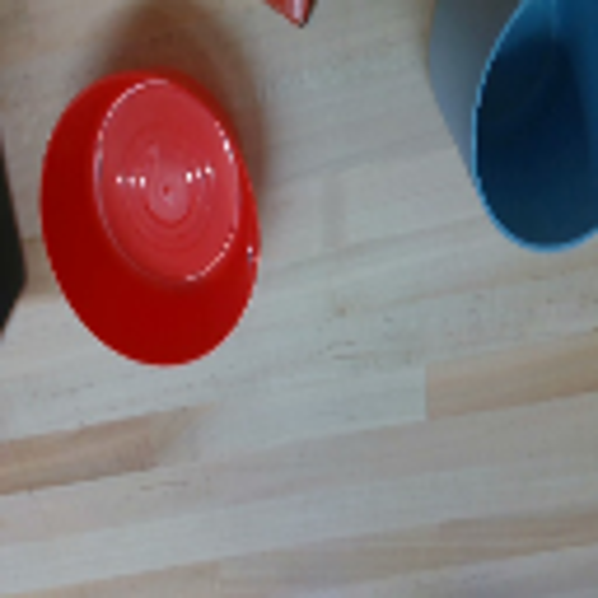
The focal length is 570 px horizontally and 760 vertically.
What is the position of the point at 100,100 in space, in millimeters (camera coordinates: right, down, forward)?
(-97, -72, 283)

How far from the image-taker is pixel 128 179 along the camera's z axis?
306mm

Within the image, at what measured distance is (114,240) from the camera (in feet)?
1.029

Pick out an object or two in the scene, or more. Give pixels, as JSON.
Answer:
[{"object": "blue cup", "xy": [534, 119]}, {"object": "small red bowl", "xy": [151, 217]}]

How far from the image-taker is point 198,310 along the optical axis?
0.309 metres

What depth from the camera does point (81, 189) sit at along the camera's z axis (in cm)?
30.0

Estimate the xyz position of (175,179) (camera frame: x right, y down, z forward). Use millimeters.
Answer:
(-66, -47, 306)

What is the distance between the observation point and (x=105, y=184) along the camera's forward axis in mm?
306

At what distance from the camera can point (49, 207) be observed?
0.932ft

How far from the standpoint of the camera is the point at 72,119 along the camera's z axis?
0.277 meters

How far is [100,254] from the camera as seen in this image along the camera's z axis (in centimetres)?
30.8
